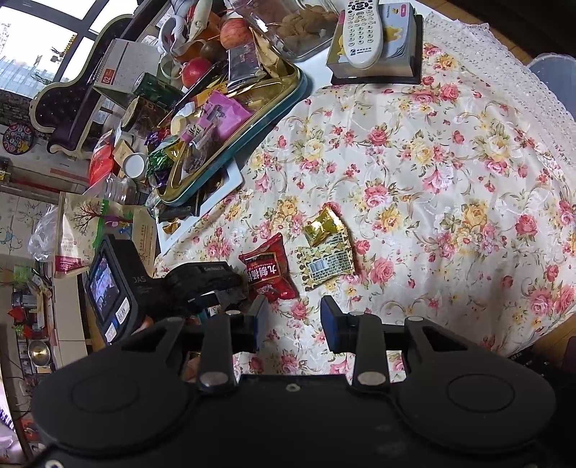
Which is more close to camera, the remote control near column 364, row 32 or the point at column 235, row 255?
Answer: remote control near column 364, row 32
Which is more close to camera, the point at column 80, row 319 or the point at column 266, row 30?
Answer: point at column 266, row 30
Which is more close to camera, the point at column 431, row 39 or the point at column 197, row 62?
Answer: point at column 431, row 39
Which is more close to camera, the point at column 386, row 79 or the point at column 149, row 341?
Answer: point at column 149, row 341
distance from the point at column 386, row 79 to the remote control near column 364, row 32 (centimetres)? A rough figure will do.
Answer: 7
